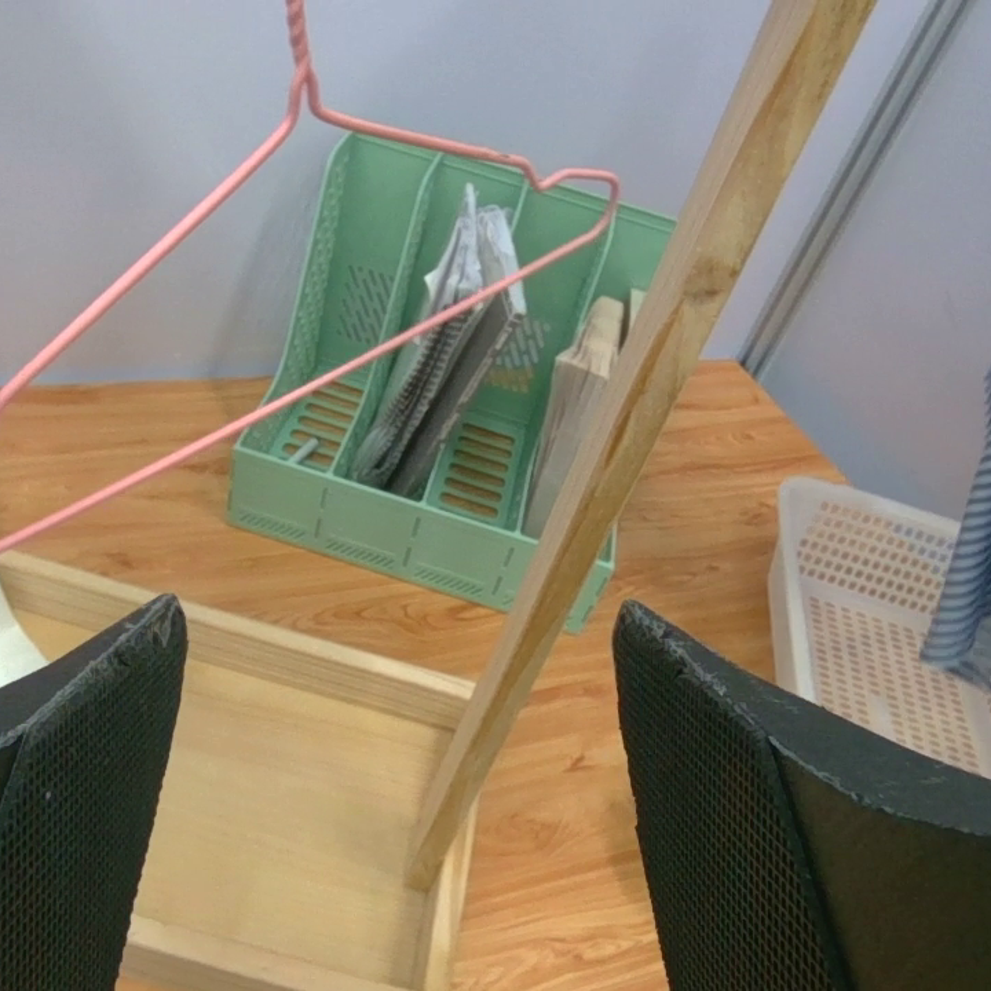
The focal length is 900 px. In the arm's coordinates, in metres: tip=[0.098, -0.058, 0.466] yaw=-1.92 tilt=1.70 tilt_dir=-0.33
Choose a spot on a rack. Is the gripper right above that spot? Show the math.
Rack: pixel (628, 453)
Spot straight below the gripper: below the image
Gap right in the image ≈ 0.101 m
Gap up in the image ≈ 0.161 m
Image right, in the arm's axes = (cos(yaw), sin(yaw)) = (cos(-1.92), sin(-1.92)) = (-0.342, -0.940)
Image up, in the arm's axes = (-sin(yaw), cos(yaw)) = (0.940, -0.342)
Move = gap right × image right + gap up × image up = 0.101 × (-0.342, -0.940) + 0.161 × (0.940, -0.342) = (0.117, -0.150) m
Goal = tip + move = (0.098, -0.058) + (0.117, -0.150) = (0.215, -0.208) m
Length of the move = √(0.117² + (-0.150)²) = 0.190 m
Lined up (within 0.02 m)? 0.190 ≥ 0.02, so no
